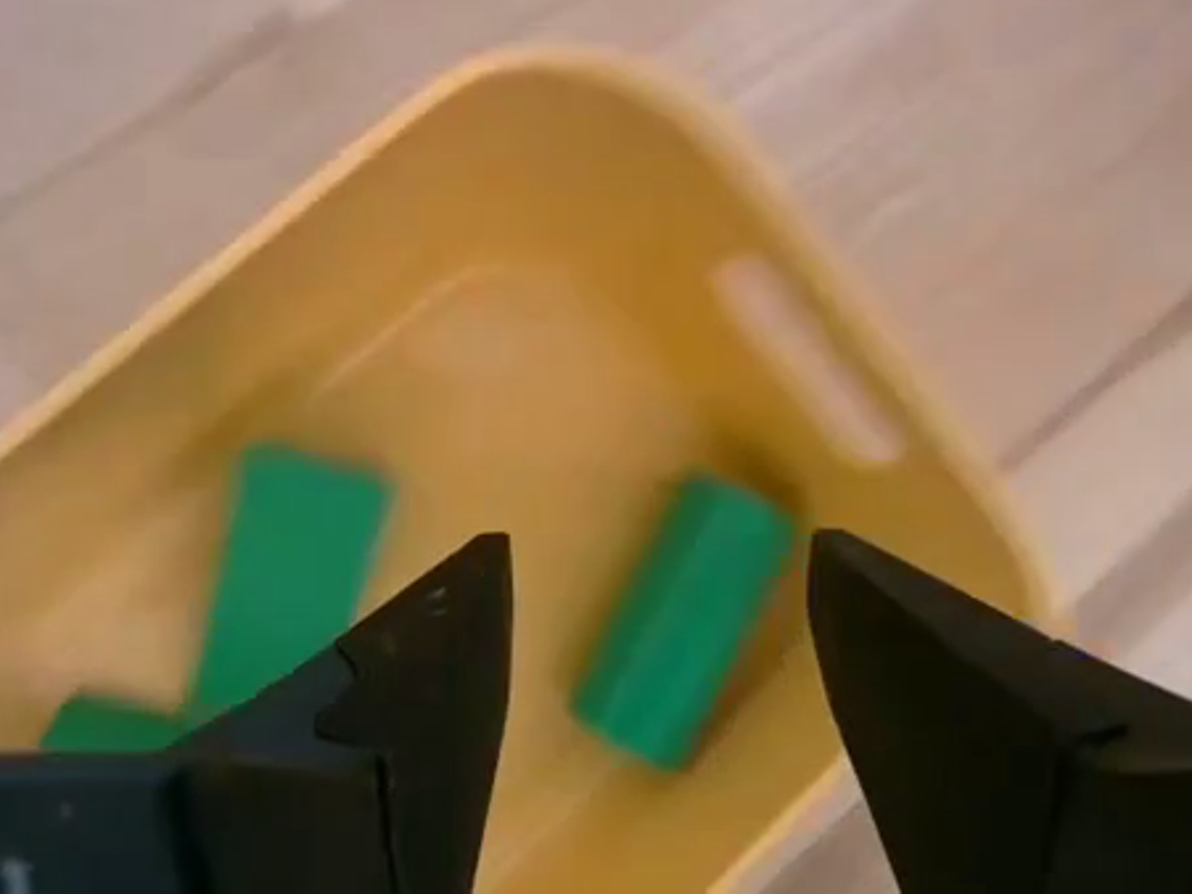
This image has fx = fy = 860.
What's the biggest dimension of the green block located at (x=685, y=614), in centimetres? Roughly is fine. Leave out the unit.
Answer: 6
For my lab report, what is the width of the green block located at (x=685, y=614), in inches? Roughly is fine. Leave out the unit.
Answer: 1
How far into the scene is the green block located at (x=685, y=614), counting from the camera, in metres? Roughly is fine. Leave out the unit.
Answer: 0.19
